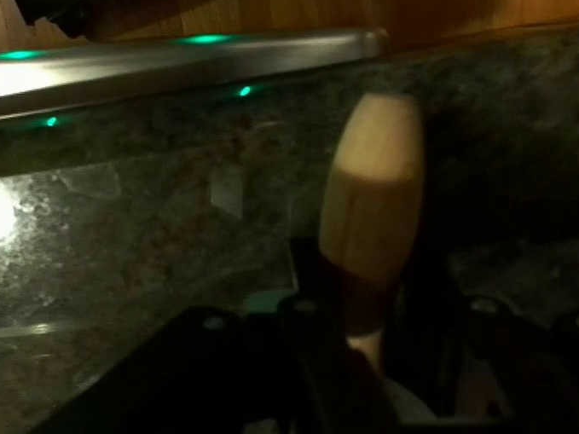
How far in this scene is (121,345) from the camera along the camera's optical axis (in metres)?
0.211

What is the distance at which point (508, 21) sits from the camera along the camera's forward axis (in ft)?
3.568

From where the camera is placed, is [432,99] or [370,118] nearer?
[370,118]

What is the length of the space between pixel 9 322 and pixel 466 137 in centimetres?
16.2

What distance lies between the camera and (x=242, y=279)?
20.4cm

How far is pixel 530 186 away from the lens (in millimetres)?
195

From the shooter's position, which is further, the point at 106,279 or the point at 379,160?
the point at 106,279

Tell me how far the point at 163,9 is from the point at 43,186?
95.9 centimetres

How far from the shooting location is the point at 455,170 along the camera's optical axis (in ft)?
0.637

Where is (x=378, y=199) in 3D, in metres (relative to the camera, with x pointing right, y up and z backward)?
(0.021, 0.004, -0.152)

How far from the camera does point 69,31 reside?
104.9 centimetres

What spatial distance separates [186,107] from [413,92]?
0.069m

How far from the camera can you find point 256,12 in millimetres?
1079

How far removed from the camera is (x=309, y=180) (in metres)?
0.195

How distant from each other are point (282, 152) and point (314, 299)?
72 millimetres

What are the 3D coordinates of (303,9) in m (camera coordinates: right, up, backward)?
(0.022, 0.356, -1.080)

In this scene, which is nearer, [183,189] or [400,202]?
[400,202]

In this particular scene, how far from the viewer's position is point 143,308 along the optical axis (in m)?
0.207

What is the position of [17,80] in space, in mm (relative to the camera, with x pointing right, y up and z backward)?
(-103, 52, -230)

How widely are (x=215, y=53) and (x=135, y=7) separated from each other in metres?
0.935

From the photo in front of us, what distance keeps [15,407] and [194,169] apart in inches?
4.36
